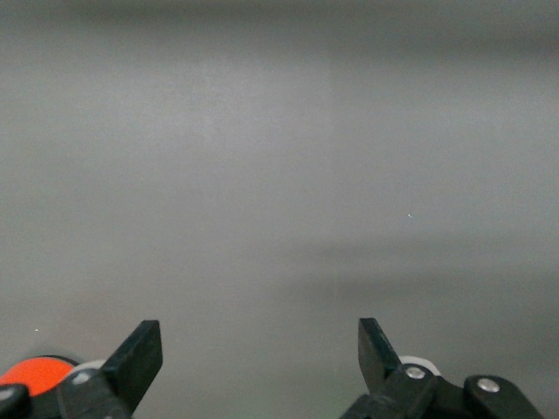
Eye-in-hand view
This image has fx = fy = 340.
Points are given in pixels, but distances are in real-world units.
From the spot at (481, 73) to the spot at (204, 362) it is 718 millimeters.
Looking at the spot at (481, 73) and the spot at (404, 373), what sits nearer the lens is the spot at (404, 373).
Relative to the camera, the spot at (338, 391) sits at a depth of 657 millimeters.
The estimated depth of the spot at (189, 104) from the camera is 573 millimeters.
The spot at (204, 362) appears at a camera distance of 647 millimeters.
